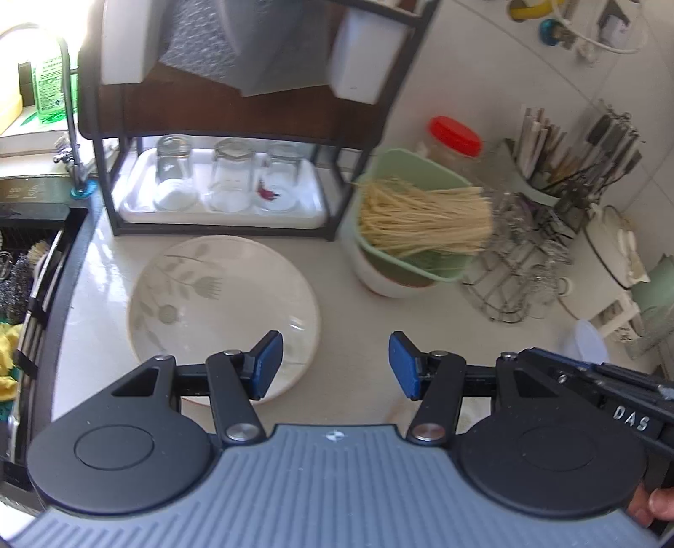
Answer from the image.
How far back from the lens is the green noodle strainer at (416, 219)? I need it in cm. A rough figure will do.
32
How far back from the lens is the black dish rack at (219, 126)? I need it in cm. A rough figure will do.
34
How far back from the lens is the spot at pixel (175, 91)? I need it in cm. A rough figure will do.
28
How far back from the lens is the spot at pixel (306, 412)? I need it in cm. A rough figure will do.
27
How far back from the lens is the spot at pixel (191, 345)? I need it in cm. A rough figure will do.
27
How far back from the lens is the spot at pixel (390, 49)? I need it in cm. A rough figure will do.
24
